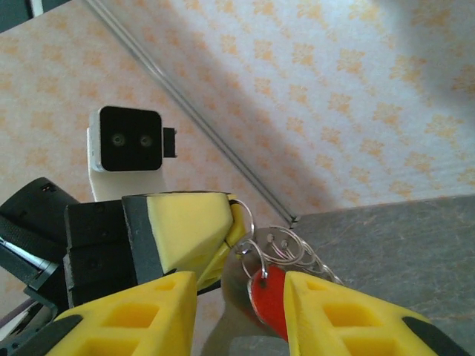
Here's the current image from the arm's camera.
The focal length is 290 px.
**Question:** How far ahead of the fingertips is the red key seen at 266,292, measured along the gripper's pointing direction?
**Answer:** Around 0.9 centimetres forward.

